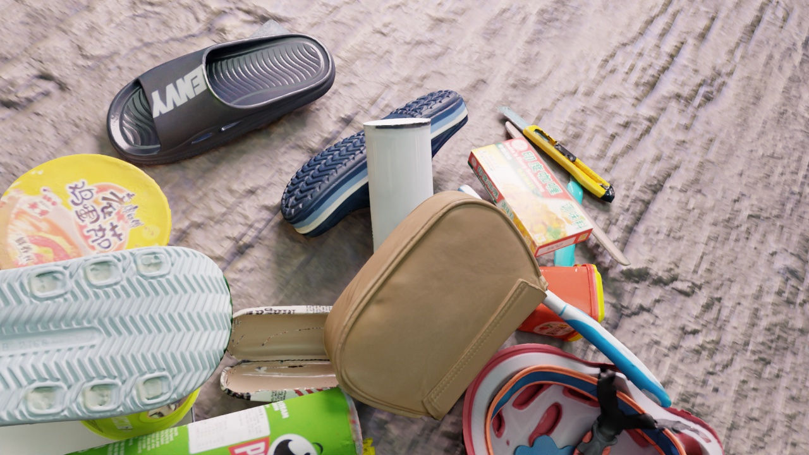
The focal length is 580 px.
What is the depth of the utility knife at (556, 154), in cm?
78.3
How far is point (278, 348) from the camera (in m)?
0.530
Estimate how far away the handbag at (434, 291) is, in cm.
52.8
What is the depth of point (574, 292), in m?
0.618
